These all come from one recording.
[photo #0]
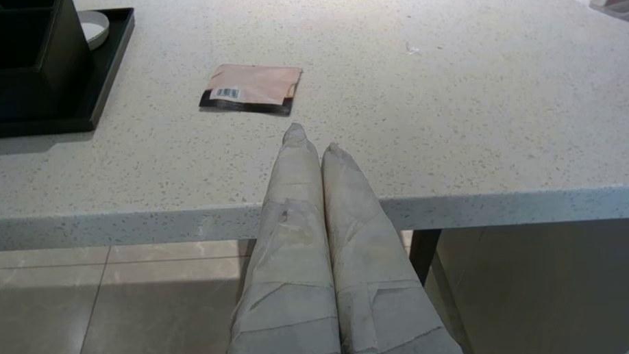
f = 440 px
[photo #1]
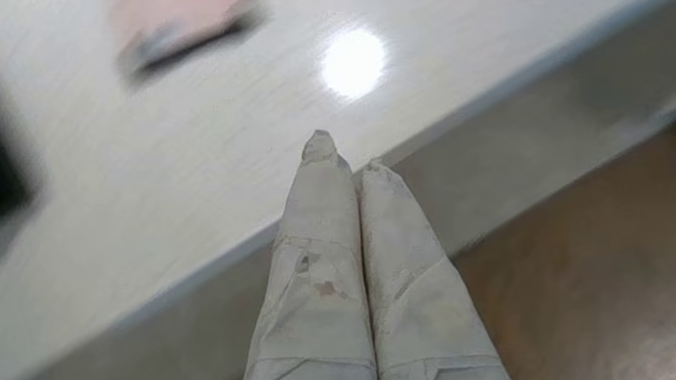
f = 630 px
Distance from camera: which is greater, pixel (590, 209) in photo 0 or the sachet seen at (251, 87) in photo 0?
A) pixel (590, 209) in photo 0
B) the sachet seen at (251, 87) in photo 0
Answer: B) the sachet seen at (251, 87) in photo 0
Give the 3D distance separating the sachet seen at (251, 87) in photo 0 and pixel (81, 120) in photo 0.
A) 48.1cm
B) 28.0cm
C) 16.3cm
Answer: C) 16.3cm
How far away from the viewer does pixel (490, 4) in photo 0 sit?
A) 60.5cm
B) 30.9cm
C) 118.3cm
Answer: A) 60.5cm
